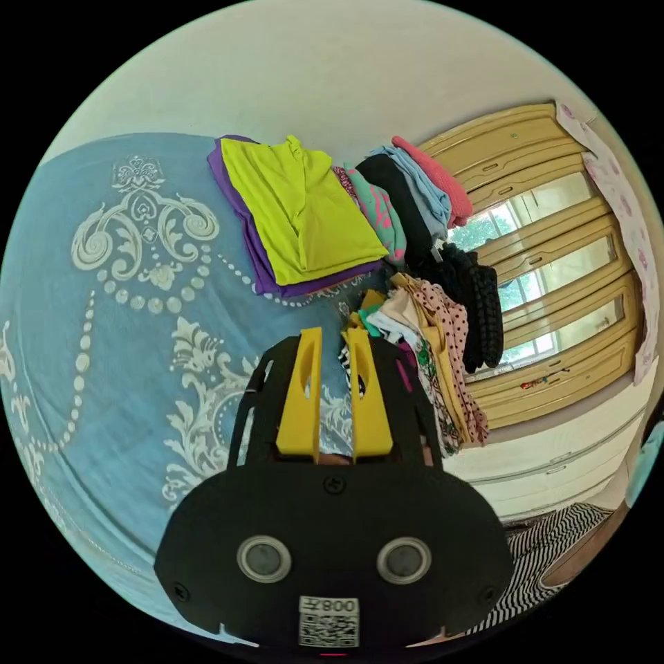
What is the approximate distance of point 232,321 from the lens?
261mm

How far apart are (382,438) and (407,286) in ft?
1.521

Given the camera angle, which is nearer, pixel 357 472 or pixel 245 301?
pixel 357 472

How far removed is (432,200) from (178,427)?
0.795 m

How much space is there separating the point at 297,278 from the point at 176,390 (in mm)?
240

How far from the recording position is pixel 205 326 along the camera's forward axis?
22.8 centimetres

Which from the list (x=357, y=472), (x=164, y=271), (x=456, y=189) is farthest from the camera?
(x=456, y=189)

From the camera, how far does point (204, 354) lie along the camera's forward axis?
216 mm

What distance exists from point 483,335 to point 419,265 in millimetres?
358

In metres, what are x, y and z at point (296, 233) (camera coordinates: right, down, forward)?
(-0.067, -0.185, 0.314)

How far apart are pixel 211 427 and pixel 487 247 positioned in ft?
4.529

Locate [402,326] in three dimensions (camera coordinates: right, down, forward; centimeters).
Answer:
(12.1, -2.0, 33.1)

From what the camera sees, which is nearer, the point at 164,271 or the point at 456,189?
the point at 164,271

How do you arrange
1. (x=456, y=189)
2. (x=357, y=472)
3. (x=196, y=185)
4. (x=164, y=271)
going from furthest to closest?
(x=456, y=189), (x=196, y=185), (x=164, y=271), (x=357, y=472)

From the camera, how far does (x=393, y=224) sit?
1.772ft

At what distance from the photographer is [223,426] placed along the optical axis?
204 millimetres

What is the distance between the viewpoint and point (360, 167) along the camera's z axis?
0.533 m

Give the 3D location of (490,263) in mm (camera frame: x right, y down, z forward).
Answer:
(920, -433, 873)

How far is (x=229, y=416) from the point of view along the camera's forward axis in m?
0.214

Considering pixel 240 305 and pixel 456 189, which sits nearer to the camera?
pixel 240 305

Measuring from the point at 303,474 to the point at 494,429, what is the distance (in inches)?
75.31

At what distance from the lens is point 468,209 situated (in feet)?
1.694

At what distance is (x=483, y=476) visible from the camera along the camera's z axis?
50.23 inches
